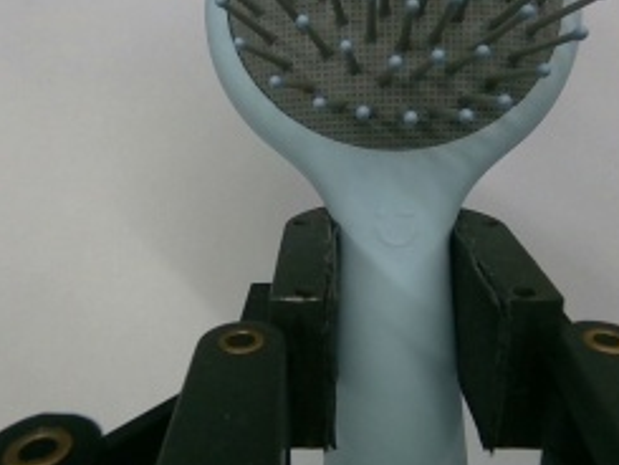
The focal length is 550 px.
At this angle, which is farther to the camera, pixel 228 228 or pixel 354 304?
pixel 228 228

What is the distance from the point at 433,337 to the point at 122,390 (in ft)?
0.387

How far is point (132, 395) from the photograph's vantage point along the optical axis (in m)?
0.172

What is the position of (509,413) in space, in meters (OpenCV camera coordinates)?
(0.028, 0.025, 0.075)

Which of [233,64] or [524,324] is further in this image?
[233,64]

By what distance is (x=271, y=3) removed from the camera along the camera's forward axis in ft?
0.305

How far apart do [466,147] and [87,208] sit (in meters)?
0.154

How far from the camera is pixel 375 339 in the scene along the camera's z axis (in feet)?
0.293

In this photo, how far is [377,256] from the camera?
0.092 m

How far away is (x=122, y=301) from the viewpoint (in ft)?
0.613

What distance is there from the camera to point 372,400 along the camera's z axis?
0.284 ft

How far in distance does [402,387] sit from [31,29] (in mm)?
240

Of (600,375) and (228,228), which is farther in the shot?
(228,228)

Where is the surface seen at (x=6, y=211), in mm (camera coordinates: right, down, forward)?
(-109, -8, 204)

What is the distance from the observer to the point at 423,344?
3.52 inches

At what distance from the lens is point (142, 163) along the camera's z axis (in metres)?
0.212

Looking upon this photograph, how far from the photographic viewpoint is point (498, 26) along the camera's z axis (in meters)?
0.090

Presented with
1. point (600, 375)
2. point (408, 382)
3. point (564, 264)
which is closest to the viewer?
point (600, 375)

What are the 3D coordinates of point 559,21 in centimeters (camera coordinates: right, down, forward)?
(4.3, -3.6, 9.0)

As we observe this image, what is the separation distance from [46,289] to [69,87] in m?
0.090

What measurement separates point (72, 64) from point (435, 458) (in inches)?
8.67

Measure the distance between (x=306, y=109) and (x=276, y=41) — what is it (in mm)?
13

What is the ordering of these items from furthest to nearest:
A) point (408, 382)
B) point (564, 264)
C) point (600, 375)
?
point (564, 264) → point (408, 382) → point (600, 375)
